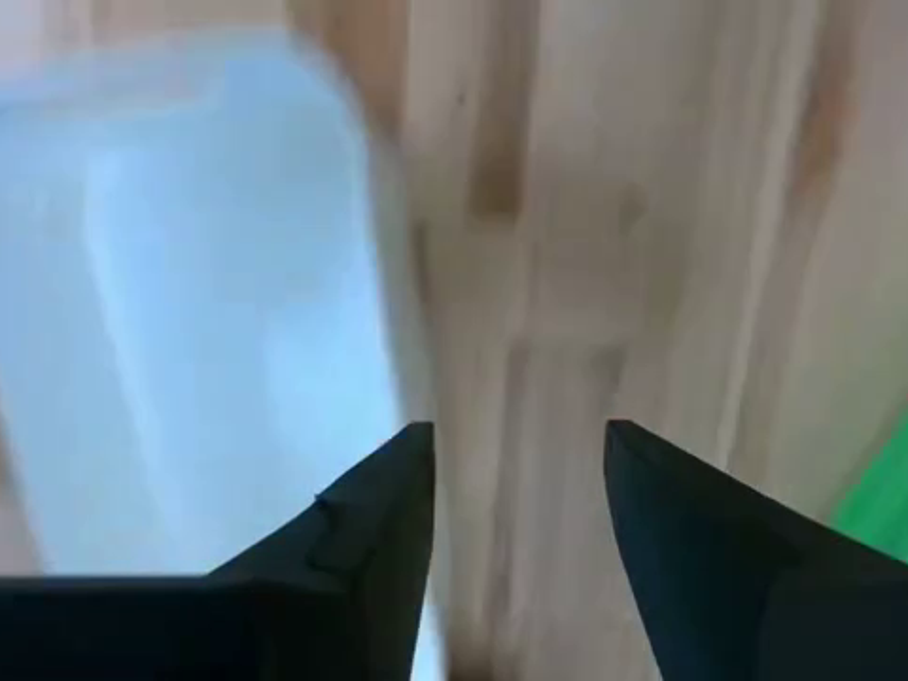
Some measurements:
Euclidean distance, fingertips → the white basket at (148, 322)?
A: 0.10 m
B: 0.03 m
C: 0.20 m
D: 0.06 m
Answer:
C
